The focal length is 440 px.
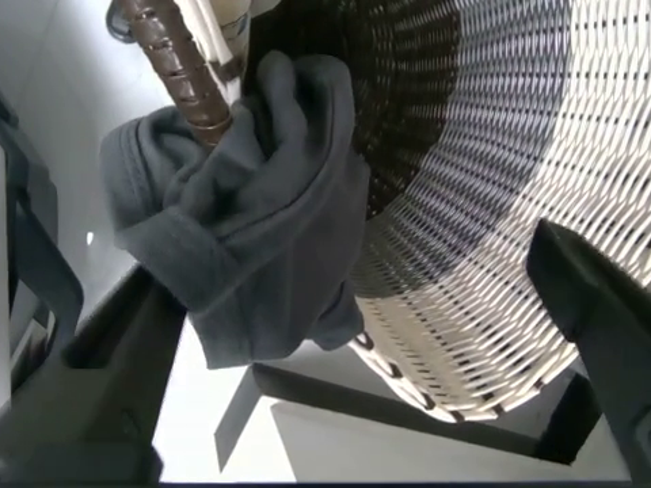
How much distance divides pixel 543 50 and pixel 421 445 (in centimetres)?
65.8

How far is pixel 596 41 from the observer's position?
0.32 m

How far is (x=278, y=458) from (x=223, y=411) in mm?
136

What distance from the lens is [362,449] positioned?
0.68 m

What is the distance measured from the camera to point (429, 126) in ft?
1.64

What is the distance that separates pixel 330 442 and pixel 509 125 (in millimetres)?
508

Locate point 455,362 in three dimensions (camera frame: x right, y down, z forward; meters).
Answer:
(0.101, 0.092, 0.338)

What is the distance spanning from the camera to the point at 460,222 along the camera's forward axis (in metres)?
0.43

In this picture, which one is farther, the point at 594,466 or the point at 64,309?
the point at 594,466

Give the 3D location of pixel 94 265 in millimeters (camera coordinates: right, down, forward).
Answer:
(-314, 29, 598)

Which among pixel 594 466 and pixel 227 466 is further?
pixel 594 466

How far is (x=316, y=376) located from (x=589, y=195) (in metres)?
0.54

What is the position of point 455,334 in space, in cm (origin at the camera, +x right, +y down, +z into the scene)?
(10.8, 7.5, 36.1)

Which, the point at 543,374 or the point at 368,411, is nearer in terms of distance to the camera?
the point at 543,374

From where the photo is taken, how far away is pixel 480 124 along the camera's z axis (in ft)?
1.44

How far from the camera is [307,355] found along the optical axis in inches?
28.68

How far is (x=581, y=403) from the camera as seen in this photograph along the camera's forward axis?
930mm

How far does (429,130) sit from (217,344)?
41.5 centimetres

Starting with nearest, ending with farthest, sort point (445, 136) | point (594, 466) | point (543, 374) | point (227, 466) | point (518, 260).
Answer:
point (543, 374)
point (518, 260)
point (445, 136)
point (227, 466)
point (594, 466)

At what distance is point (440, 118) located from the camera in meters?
0.49

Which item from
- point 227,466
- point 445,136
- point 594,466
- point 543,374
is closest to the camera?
point 543,374

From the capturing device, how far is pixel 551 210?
360mm

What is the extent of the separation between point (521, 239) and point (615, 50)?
0.15 m
